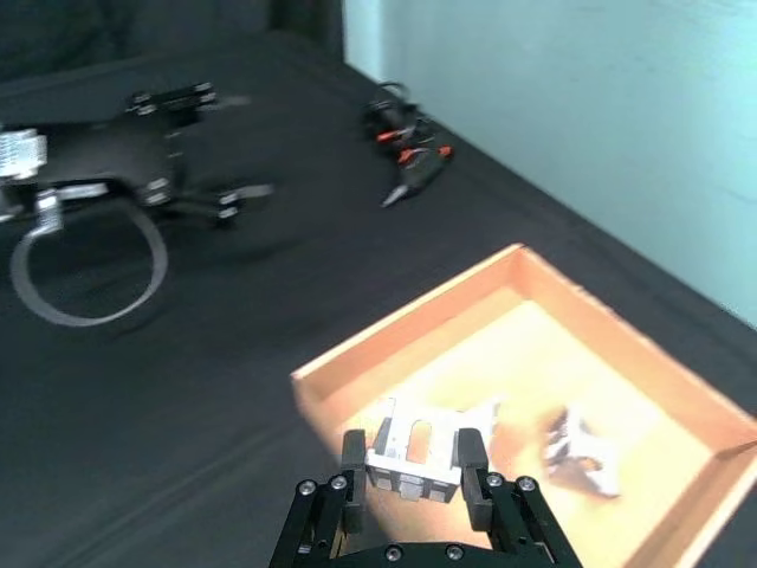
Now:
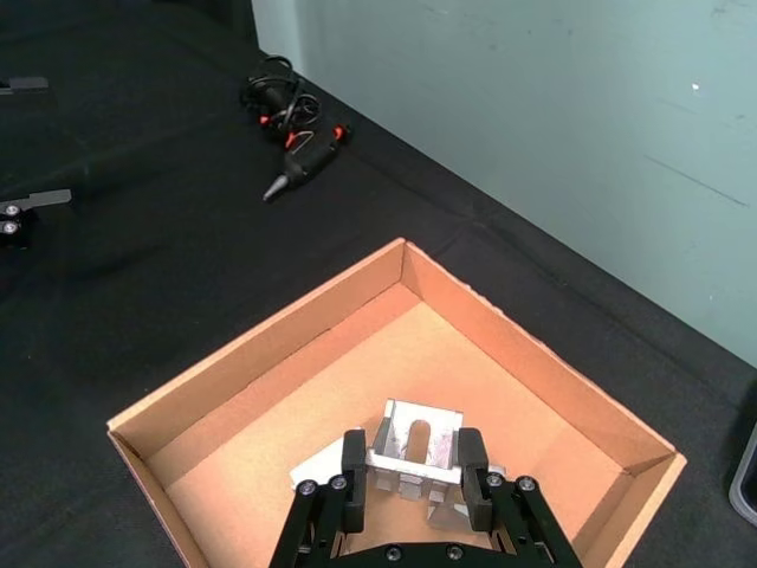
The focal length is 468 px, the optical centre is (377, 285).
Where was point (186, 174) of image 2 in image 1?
[315, 179]
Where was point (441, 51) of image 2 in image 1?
[522, 80]
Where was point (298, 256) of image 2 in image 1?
[417, 255]
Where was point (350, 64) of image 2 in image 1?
[429, 87]
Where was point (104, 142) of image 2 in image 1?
[243, 148]
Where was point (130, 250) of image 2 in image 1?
[276, 240]
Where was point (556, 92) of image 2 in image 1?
[634, 123]
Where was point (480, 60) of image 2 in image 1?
[560, 90]
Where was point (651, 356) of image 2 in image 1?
[734, 363]
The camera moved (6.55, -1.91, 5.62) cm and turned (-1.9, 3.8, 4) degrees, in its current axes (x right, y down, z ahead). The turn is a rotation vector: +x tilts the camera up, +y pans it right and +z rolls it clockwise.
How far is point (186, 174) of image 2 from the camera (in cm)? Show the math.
In image 1: (315, 179)
Lens distortion: small
Without the rotation = (315, 179) rotated by (1.9, -3.8, -4) degrees = (275, 167)
Parallax in x = 275 - 186 = 89 px
Pixels from centre = 275 - 377 = -102 px
Depth = (focal length * move right - pixels from centre * move ahead) / parallax = (468 * 6.55 - (-102) * 5.62) / 89 = (3065.4 - (-573.24)) / 89 = 3638.64 / 89 = 40.9 cm
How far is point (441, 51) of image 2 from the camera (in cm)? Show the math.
In image 1: (522, 80)
Lens distortion: small
Without the rotation = (522, 80) rotated by (1.9, -3.8, -4) degrees = (476, 56)
Parallax in x = 476 - 441 = 35 px
Pixels from centre = 476 - 377 = 99 px
Depth = (focal length * move right - pixels from centre * move ahead) / parallax = (468 * 6.55 - 99 * 5.62) / 35 = (3065.4 - 556.38) / 35 = 2509.02 / 35 = 71.7 cm
